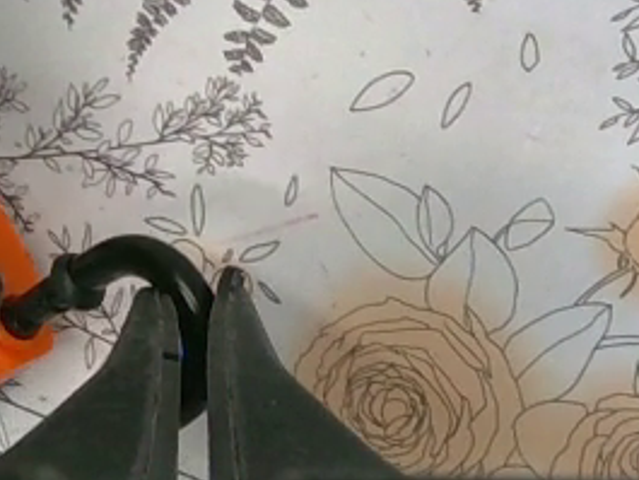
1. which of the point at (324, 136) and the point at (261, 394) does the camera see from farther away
The point at (324, 136).
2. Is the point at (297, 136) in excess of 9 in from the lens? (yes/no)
No.
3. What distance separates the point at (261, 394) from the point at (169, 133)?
3.7 in.
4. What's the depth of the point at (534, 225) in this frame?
6.6 in.
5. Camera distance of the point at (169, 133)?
7.2 in.
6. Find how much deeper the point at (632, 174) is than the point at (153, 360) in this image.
2.1 in.
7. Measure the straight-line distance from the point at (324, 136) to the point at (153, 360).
3.0 in.
